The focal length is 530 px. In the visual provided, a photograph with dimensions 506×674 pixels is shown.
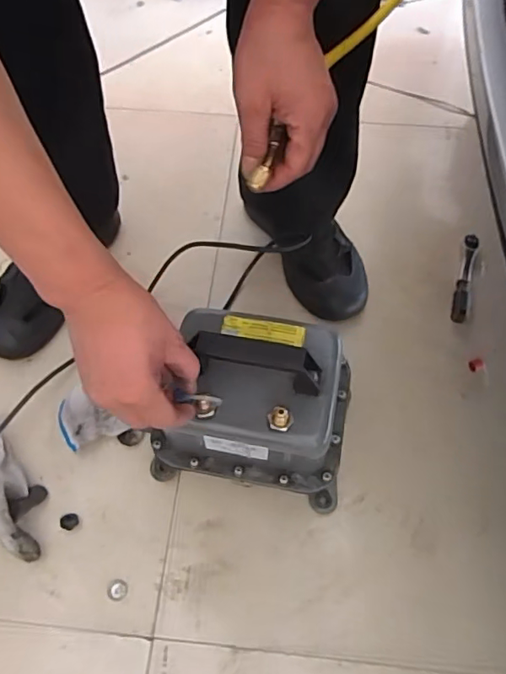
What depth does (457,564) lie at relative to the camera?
580 mm

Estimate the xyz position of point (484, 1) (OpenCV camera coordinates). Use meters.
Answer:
(0.239, -0.347, 0.545)

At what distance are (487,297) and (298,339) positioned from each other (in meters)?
0.367

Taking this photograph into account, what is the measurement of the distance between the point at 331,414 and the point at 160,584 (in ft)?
0.905

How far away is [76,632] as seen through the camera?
54.9 centimetres

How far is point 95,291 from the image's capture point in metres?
0.356

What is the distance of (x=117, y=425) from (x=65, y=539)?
5.41 inches

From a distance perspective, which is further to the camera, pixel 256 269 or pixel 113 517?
pixel 256 269

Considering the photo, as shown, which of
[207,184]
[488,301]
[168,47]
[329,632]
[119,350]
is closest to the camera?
[119,350]

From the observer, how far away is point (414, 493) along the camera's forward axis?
0.613 meters

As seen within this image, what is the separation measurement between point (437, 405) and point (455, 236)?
0.903 ft

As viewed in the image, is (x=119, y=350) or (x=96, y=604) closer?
(x=119, y=350)

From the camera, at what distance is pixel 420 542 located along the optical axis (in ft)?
1.934

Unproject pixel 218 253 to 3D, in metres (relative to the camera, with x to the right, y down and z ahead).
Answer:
(-0.051, -0.123, 0.777)

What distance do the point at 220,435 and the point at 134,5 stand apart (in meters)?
1.023

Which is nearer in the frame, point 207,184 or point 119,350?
point 119,350

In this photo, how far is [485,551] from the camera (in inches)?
23.03

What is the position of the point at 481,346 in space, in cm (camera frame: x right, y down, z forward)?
(30.2, 1.3, 70.0)

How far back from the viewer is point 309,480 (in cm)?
51.8

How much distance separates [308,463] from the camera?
519mm

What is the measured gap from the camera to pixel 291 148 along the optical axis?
412mm

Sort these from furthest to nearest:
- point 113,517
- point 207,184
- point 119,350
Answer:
point 207,184 → point 113,517 → point 119,350

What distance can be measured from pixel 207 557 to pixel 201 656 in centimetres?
9.4
